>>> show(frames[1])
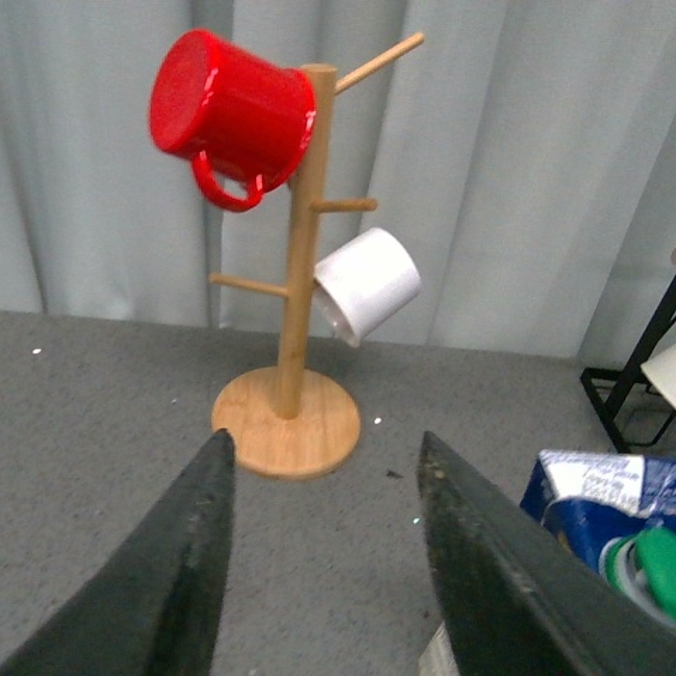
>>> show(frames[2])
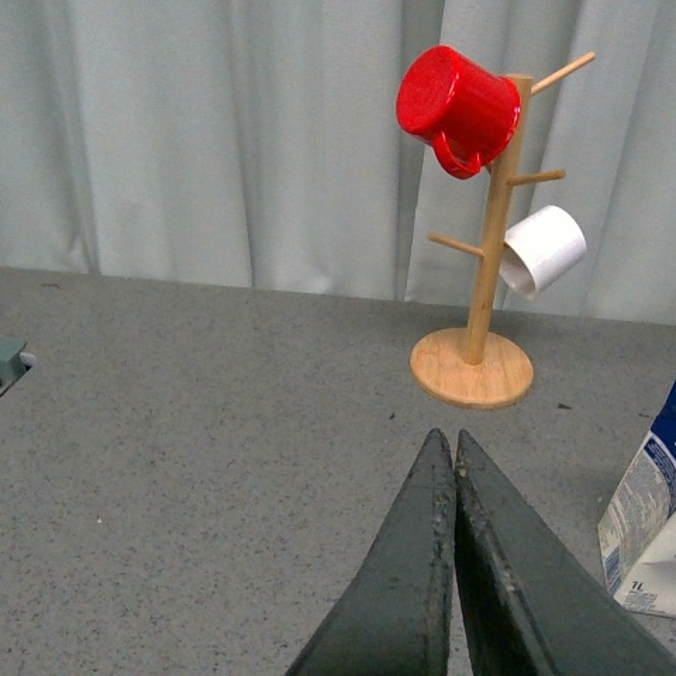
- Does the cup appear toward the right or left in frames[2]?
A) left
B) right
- B
